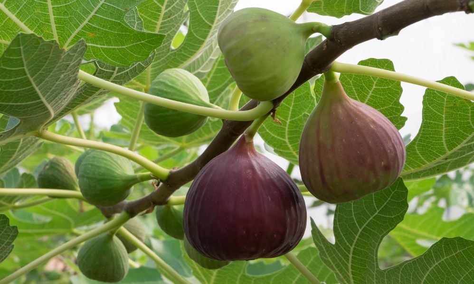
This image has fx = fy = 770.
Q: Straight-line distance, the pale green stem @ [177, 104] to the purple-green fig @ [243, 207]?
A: roughly 0.055 meters
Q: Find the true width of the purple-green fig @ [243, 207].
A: roughly 0.052 meters
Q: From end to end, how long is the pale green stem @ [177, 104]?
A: roughly 0.086 meters
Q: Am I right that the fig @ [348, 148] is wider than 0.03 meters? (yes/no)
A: yes
